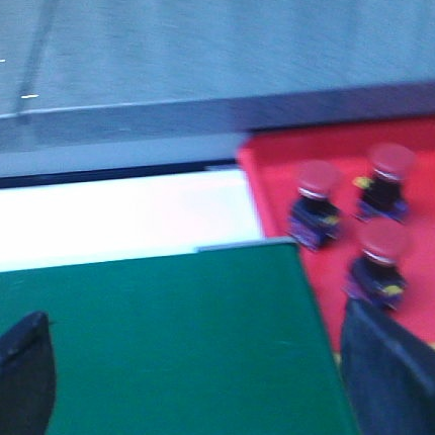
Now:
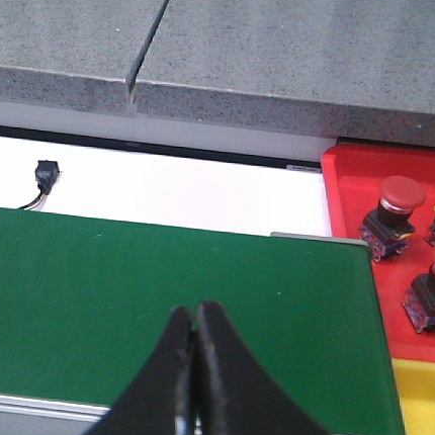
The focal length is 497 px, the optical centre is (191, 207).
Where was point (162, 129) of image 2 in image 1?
[68, 157]
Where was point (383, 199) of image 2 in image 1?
[301, 188]
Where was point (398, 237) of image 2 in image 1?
[325, 222]
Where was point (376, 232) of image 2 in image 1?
[304, 221]
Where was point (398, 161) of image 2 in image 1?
[312, 141]
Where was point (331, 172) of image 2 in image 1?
[249, 167]
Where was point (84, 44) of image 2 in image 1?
out of view
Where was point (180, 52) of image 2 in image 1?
[69, 72]
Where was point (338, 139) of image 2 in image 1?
[249, 131]
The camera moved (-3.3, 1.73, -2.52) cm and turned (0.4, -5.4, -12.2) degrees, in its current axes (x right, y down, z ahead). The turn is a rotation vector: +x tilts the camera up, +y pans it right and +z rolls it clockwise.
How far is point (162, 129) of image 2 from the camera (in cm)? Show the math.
Same point in image 1: (68, 157)
Lens distortion: small
With the camera's turn undone = (68, 157) rotated by (-0.4, 5.4, 12.2) degrees = (129, 142)
Disparity in x = 129 − 162 = -33 px
Pixels from centre = 129 − 191 = -62 px
Depth = (focal length × move right − pixels from centre × move ahead) ÷ disparity = (497 × (-3.3) − (-62) × (-2.52)) ÷ (-33) = (-1640.1 − 156.24) ÷ (-33) = -1796.34 ÷ (-33) = 54.4 cm
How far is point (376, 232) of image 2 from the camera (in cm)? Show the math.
Same point in image 1: (304, 221)
Lens distortion: small
With the camera's turn undone = (304, 221) rotated by (-0.4, 5.4, 12.2) degrees = (348, 254)
Disparity in x = 348 − 376 = -28 px
Pixels from centre = 348 − 191 = 157 px
Depth = (focal length × move right − pixels from centre × move ahead) ÷ disparity = (497 × (-3.3) − 157 × (-2.52)) ÷ (-28) = (-1640.1 − (-395.64)) ÷ (-28) = -1244.46 ÷ (-28) = 44.4 cm
